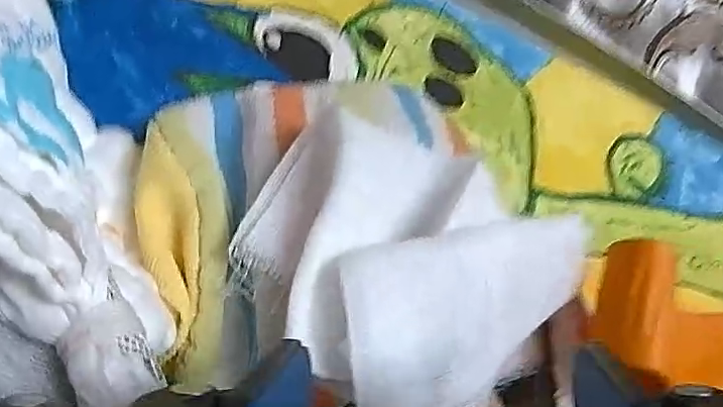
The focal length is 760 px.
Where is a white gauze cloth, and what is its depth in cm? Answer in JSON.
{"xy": [380, 248], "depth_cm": 21.1}
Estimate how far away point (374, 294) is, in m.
0.20
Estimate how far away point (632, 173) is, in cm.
38.2
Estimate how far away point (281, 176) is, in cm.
22.4
